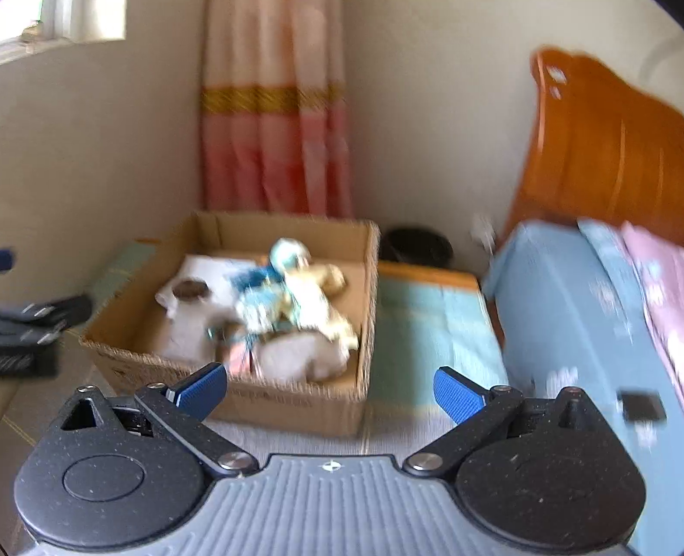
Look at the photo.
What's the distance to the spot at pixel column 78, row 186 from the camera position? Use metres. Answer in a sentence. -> Relative to the camera, the spot at pixel column 78, row 186 sits at a depth of 0.336 m.
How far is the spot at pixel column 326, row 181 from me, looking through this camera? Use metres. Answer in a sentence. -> The z-distance from the camera to the spot at pixel column 326, row 181 is 0.814 m.
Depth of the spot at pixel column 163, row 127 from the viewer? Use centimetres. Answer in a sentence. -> The estimated depth of the spot at pixel column 163, row 127 from the camera is 51.7 cm.
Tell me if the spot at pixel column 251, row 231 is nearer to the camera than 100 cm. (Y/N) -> Y
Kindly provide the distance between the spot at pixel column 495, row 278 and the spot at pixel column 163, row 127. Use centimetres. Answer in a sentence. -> Taking depth into account, the spot at pixel column 495, row 278 and the spot at pixel column 163, row 127 are 107.0 cm apart.
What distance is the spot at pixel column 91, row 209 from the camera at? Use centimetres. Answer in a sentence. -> The distance from the camera to the spot at pixel column 91, row 209 is 37.3 cm.
